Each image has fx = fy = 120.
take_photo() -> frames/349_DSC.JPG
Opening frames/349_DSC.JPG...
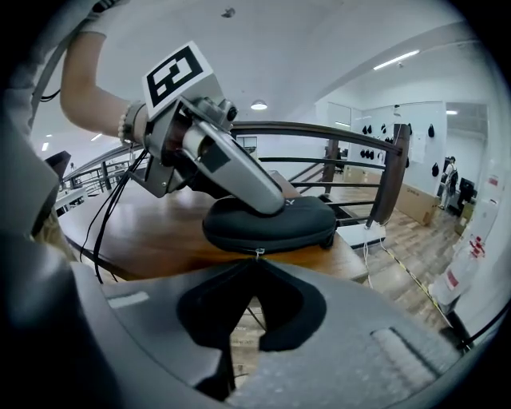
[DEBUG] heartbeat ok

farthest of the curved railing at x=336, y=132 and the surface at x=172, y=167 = the curved railing at x=336, y=132
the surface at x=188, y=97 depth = 78 mm
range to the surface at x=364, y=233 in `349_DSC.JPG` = 1032 mm
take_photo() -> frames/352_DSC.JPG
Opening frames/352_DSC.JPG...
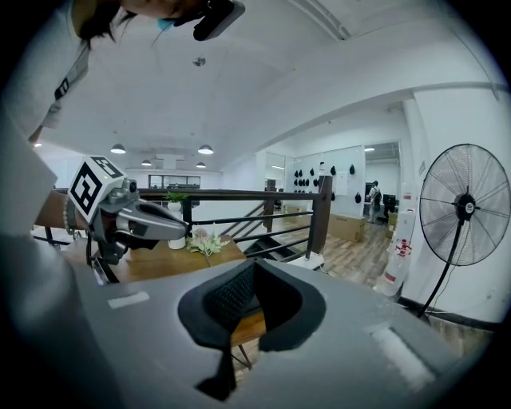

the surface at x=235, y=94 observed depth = 2464 mm
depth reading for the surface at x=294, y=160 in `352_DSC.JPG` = 4469 mm
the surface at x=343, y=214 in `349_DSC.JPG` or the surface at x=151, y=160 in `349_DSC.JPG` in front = the surface at x=151, y=160 in `349_DSC.JPG`
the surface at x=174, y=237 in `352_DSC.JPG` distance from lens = 149 mm
